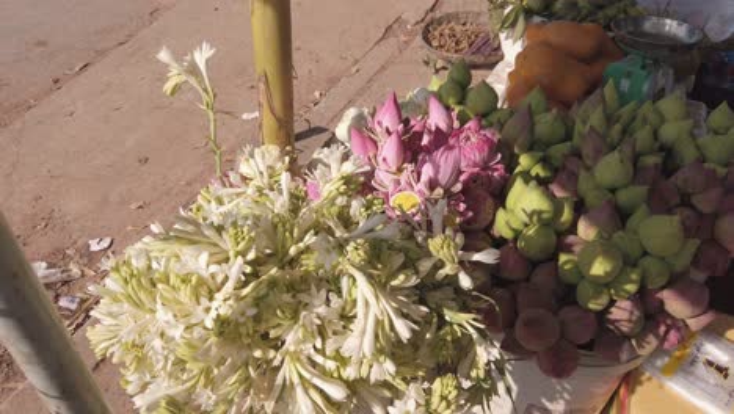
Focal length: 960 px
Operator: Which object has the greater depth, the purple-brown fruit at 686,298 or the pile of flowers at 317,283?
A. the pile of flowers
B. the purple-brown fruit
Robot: B
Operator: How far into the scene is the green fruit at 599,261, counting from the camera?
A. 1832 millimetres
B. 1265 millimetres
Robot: B
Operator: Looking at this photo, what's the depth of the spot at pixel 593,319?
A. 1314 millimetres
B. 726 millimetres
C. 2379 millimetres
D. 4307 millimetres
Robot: A
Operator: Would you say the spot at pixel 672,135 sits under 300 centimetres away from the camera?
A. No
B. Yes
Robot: B
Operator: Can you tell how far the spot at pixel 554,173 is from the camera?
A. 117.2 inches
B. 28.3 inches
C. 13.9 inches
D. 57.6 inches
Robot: D
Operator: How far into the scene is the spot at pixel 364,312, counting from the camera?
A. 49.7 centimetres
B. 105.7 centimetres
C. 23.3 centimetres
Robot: B
